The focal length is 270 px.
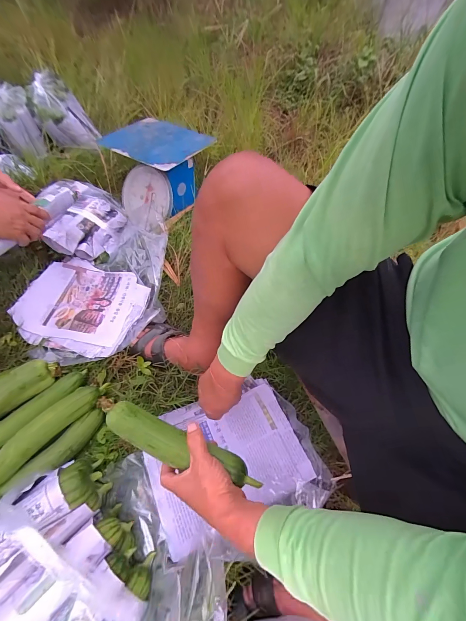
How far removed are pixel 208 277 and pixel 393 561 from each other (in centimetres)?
39.1

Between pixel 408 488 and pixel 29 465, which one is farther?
pixel 29 465

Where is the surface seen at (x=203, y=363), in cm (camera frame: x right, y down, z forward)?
(-6.4, 11.6, 59.4)

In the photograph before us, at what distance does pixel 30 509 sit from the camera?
0.391m

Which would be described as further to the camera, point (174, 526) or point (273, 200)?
point (174, 526)

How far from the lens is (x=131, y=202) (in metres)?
0.916

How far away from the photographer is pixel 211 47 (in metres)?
1.674

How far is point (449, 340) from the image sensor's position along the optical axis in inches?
8.98

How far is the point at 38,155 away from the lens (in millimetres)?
1092

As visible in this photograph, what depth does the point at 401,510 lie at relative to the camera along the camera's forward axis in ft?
0.898

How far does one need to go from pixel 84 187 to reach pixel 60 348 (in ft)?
1.711

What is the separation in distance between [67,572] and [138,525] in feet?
0.520

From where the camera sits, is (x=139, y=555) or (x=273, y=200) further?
(x=139, y=555)

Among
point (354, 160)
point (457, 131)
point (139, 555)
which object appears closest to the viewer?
point (457, 131)

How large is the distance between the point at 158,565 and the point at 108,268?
0.702 meters

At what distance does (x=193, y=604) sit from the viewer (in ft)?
1.310

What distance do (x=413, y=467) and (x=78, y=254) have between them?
0.905 m

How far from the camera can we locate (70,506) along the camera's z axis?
1.364ft

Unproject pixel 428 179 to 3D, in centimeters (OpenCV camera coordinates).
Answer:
(13.7, -9.2, 19.0)

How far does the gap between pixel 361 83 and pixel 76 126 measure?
1319 mm

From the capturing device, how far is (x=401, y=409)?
312 mm

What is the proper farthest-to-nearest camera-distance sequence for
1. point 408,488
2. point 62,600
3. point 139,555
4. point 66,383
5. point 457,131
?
point 66,383 → point 139,555 → point 62,600 → point 408,488 → point 457,131

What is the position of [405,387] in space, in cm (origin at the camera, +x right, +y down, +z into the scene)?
(19.9, 8.9, 31.3)
